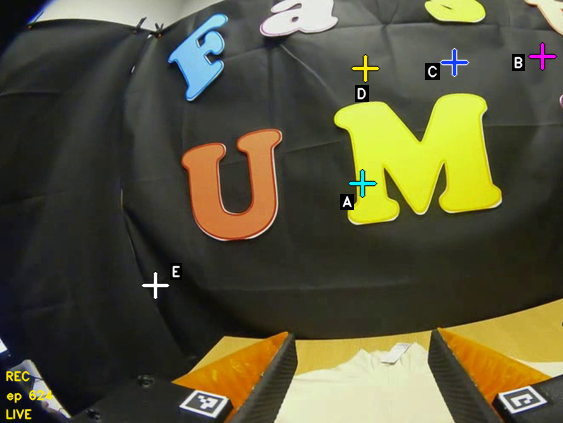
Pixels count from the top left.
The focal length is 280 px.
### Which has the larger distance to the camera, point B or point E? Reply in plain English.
Point E.

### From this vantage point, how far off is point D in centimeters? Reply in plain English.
It's about 54.9 cm away.

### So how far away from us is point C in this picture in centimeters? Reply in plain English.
It's roughly 46.0 cm from the lens.

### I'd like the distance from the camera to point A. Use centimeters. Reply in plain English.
It's about 56.3 cm away.

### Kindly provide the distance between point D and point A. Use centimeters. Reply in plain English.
It's about 32.3 cm.

